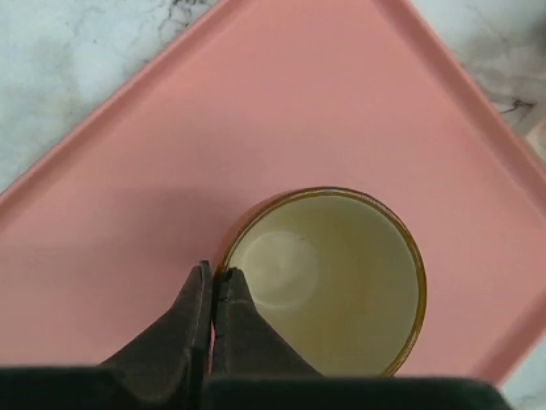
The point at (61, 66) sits 21.3cm from the camera.
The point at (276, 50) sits 23.4cm from the camera.
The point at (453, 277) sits 25.7cm from the camera.
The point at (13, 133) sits 20.8cm from the camera.
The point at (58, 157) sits 20.3cm from the camera.
